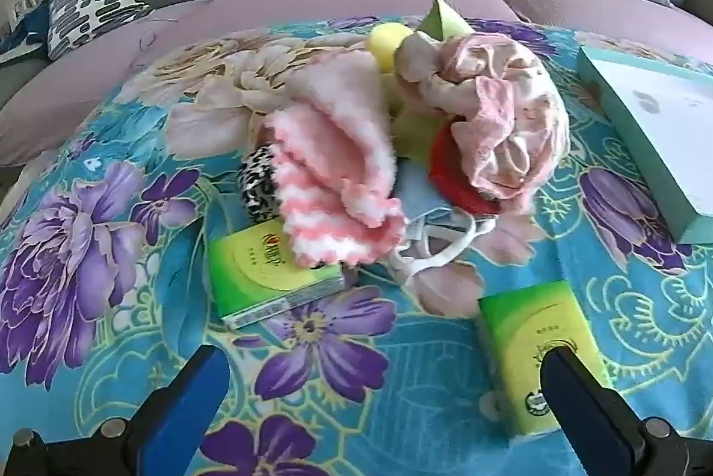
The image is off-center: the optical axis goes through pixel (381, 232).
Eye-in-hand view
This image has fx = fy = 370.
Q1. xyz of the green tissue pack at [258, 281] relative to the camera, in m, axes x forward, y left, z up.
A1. (0.169, 0.059, -0.018)

